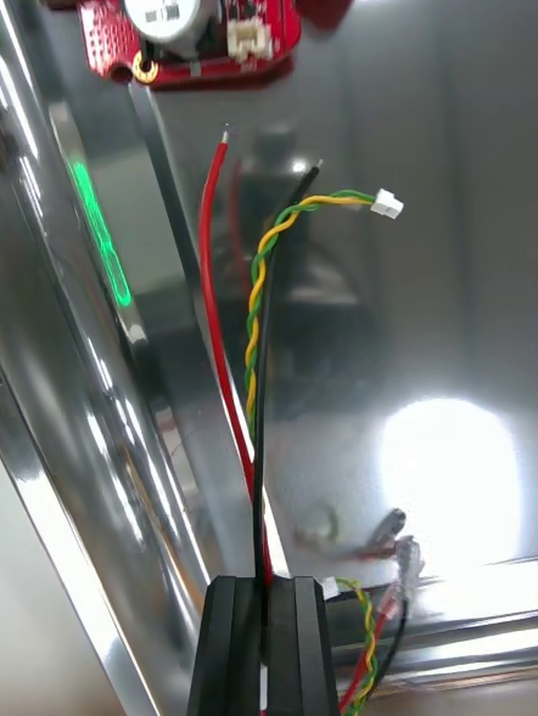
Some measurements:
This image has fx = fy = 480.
est. distance pixel <37, 445> to the shiny rectangular metal tray at <448, 336>: 11.6 centimeters.
farther of pixel <37, 445> and pixel <301, 553>: Pixel <301, 553>.
farther one between pixel <366, 462> and pixel <18, 190>: Pixel <366, 462>.
pixel <366, 462>–pixel <18, 190> distance: 12.5 centimeters.
the shiny rectangular metal tray at <448, 336> range from camera: 13.7 centimeters.
distance camera to pixel <317, 565>: 16.4 centimeters.
